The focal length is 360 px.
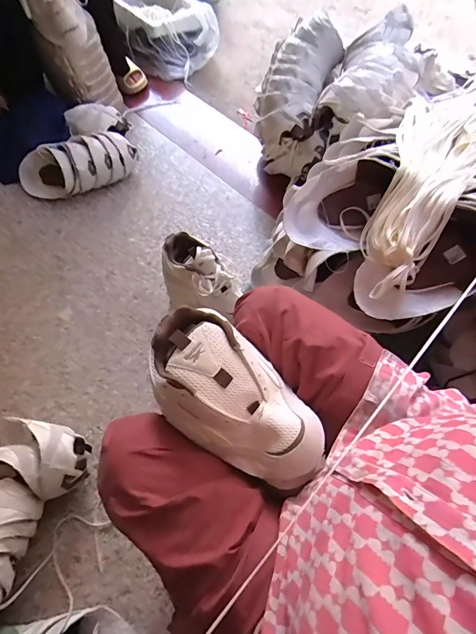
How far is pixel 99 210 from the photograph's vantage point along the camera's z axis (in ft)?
3.70

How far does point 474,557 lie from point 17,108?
1.58 m

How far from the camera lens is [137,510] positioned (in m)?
0.37

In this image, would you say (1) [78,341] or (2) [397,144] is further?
(1) [78,341]

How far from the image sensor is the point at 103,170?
1094mm

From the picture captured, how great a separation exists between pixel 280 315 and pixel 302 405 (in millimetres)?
117

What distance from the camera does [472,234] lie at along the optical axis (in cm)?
58.8

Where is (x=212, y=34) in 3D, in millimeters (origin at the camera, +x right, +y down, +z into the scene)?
(-101, -1121, 1415)

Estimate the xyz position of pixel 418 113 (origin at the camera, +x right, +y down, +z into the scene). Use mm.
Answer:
(362, -407, 715)

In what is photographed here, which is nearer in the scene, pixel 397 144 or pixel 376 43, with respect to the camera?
pixel 397 144

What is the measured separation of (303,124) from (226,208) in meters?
0.33

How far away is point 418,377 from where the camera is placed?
44.8 centimetres

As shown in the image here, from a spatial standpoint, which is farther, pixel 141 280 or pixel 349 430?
pixel 141 280

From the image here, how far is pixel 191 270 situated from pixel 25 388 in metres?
0.52

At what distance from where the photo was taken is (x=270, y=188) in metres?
1.18

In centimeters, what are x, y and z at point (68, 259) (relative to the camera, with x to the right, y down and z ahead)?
(-49.5, -16.7, 104.4)

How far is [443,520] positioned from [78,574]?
771 mm

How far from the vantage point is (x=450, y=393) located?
1.553 feet

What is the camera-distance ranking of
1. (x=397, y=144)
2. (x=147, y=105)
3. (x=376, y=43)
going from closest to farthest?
(x=397, y=144)
(x=376, y=43)
(x=147, y=105)

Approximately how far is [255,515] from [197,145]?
123.2 cm

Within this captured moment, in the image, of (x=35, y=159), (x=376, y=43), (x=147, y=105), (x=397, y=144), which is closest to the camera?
(x=397, y=144)

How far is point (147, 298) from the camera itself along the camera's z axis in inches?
38.83

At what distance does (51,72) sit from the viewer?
1131mm
